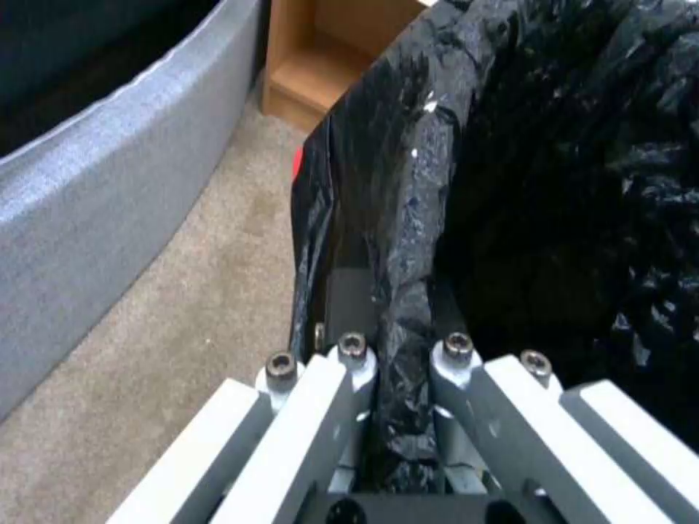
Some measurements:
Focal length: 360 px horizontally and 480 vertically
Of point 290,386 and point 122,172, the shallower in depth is point 290,386.
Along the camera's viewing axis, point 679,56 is 15.0 cm out.
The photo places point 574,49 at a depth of 15.2 cm.
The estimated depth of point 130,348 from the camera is 44.2 cm.
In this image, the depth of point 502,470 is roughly 7.7 cm.
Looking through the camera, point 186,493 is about 6.1 cm away.
